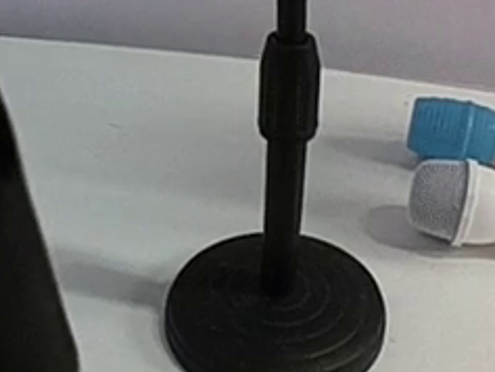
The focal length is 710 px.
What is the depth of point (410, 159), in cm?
46.5
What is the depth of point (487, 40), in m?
0.565
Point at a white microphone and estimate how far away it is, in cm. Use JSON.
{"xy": [466, 203], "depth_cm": 35.7}
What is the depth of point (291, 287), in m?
0.338
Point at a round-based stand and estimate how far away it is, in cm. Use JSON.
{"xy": [299, 345], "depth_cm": 31.2}
